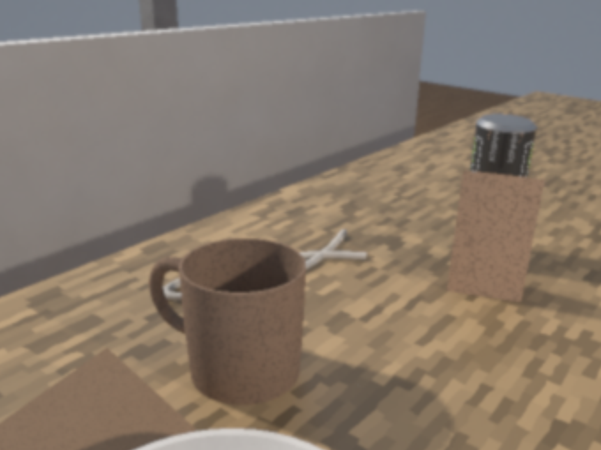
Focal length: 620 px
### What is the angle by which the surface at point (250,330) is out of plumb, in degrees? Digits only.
1

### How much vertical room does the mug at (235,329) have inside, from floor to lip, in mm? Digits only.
79

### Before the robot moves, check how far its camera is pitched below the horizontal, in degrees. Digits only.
23

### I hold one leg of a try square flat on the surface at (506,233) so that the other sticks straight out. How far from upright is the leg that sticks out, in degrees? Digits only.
90

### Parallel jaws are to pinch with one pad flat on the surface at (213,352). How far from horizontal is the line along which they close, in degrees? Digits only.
2

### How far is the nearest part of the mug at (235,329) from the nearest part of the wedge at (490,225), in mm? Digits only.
162

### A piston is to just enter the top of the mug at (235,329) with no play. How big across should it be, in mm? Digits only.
76

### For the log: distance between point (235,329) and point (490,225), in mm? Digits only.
243

